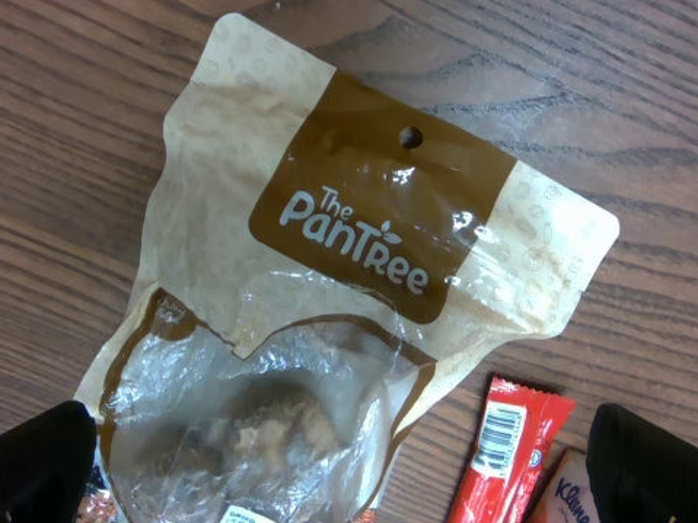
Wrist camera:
The tan PanTree snack bag seen at (365, 248) appears at a camera distance of 154 mm.
The width of the printed barcode seen at (503, 420) is 15 mm.
Along the camera's viewing axis, the printed barcode seen at (503, 420) is 189 mm out.
